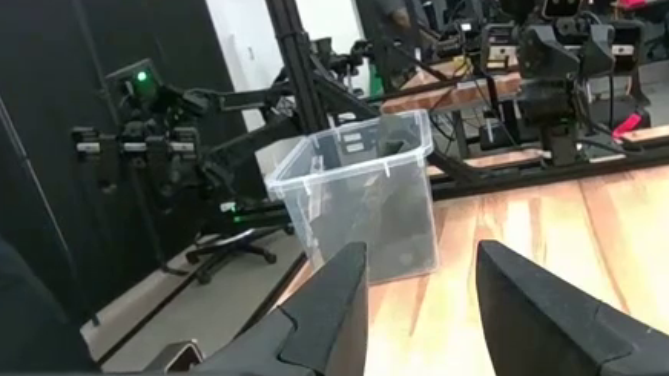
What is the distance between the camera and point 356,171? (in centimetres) 50.9 cm
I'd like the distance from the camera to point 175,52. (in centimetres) 341.0 cm
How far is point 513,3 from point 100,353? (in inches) 100.9 in
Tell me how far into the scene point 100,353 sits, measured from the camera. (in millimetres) 2522 mm
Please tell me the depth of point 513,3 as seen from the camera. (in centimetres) 58.4 cm
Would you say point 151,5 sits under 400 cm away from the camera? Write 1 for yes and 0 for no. 1
